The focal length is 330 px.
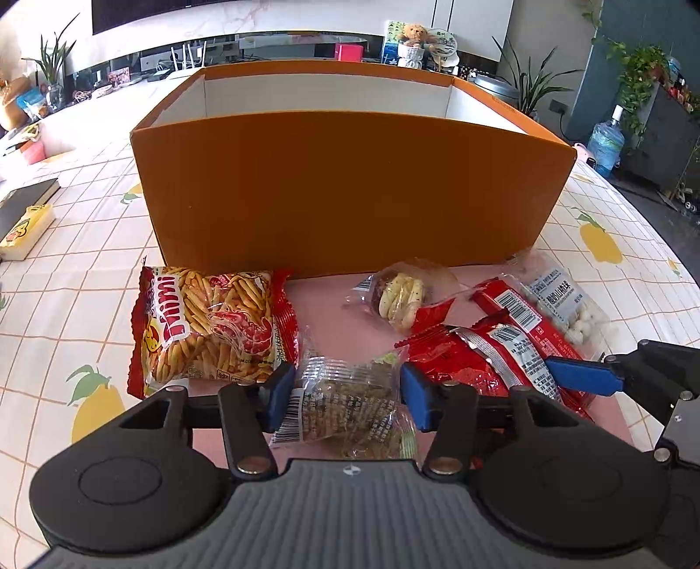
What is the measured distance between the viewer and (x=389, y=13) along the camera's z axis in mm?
1260

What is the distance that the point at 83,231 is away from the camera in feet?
0.79

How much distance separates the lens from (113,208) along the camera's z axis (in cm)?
26.6

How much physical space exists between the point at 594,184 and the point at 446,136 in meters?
0.50

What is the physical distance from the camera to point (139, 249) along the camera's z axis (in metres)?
0.23

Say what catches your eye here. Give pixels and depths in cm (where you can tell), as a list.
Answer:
- red shrimp-stick bag (210, 328): 14.5 cm
- dark book (26, 201)
- yellow box (26, 232)
- lemon-print tablecloth (88, 307): 18.6 cm
- pink mat (333, 315): 20.6 cm

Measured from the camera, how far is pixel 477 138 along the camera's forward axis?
0.17 meters

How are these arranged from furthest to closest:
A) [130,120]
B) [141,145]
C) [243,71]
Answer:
[130,120], [243,71], [141,145]

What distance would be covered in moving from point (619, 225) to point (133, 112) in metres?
1.94

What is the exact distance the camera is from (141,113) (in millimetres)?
1231

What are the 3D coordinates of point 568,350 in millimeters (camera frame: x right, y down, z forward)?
(147, 39, 184)

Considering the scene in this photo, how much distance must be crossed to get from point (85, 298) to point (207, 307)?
137mm

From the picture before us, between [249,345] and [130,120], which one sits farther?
[130,120]

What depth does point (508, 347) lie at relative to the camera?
170 millimetres

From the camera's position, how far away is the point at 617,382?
0.406 ft

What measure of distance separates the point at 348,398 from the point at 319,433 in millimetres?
19

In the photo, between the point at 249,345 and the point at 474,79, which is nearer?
the point at 249,345

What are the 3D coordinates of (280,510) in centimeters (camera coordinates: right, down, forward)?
(-1.3, 3.9, 4.8)
